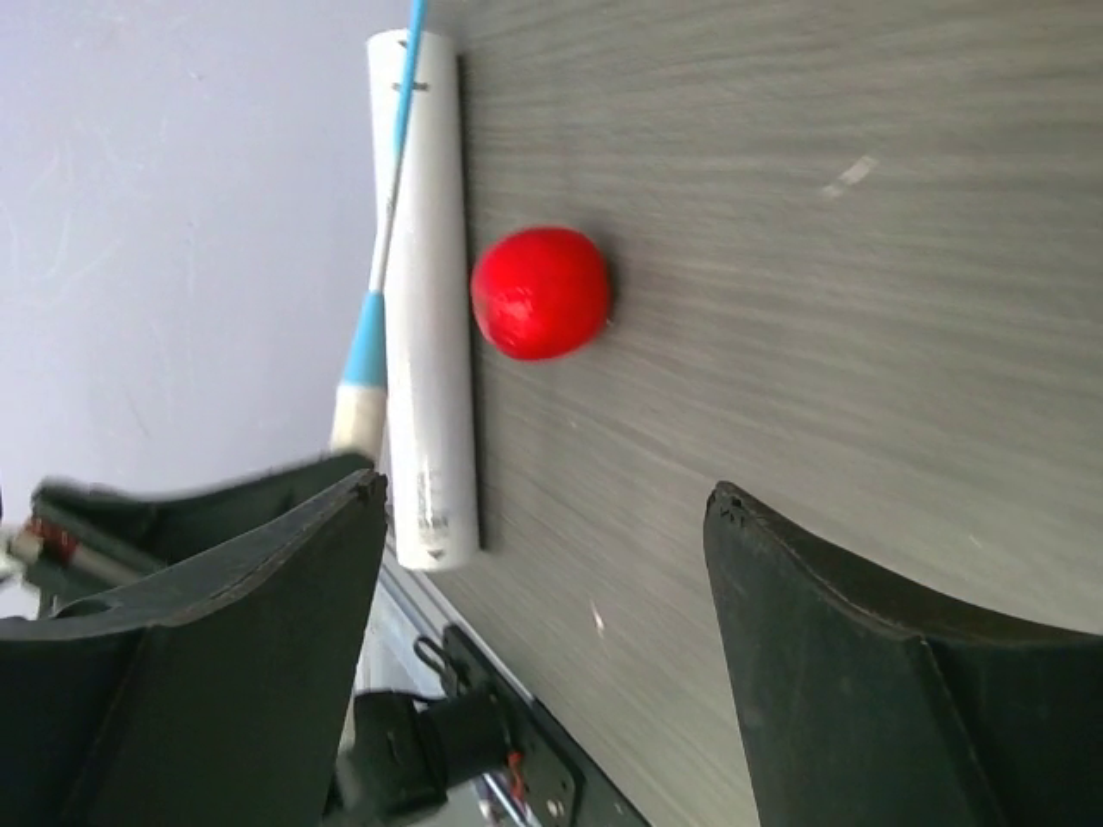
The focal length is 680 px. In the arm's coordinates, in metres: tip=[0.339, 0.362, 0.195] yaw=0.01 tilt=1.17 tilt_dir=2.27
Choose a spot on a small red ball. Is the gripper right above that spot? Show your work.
Small red ball: at (540, 293)
Where the gripper would land: (943, 443)
Offset right in the image: about -0.176 m
Offset up in the image: about 0.064 m
Image right, in the arm's axes = (cos(yaw), sin(yaw)) = (cos(0.01), sin(0.01)) = (1.000, 0.010)
Image up, in the arm's axes = (-sin(yaw), cos(yaw)) = (-0.010, 1.000)
Move = offset right * image right + offset up * image up = -0.176 * (1.000, 0.010) + 0.064 * (-0.010, 1.000) = (-0.177, 0.062) m
Goal = tip + move = (0.339, 0.362) + (-0.177, 0.062) = (0.162, 0.424) m
Length of the move = sqrt((-0.177)^2 + 0.062^2) = 0.188 m
Lined up (within 0.02 m)? 0.188 >= 0.02, so no
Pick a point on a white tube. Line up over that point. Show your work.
White tube: at (423, 293)
Where the gripper would land: (943, 443)
Offset right in the image: about -0.342 m
Offset up in the image: about 0.075 m
Image right, in the arm's axes = (cos(yaw), sin(yaw)) = (cos(0.01), sin(0.01)) = (1.000, 0.010)
Image up, in the arm's axes = (-sin(yaw), cos(yaw)) = (-0.010, 1.000)
Move = offset right * image right + offset up * image up = -0.342 * (1.000, 0.010) + 0.075 * (-0.010, 1.000) = (-0.343, 0.072) m
Goal = tip + move = (0.339, 0.362) + (-0.343, 0.072) = (-0.004, 0.434) m
Length of the move = sqrt((-0.343)^2 + 0.072^2) = 0.350 m
Lined up before the move (within 0.02 m)? 0.350 >= 0.02, so no
